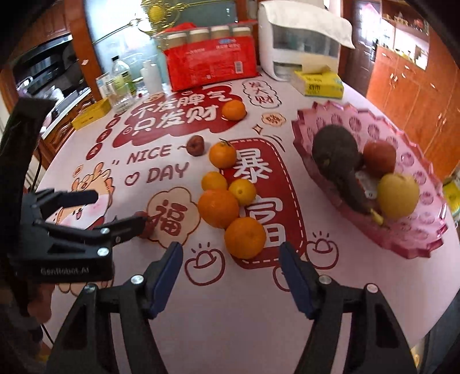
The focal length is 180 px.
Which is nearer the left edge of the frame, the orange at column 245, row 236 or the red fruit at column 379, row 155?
the orange

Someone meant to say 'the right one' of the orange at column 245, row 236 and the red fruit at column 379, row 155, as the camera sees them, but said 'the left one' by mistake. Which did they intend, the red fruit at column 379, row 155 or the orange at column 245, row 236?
the red fruit

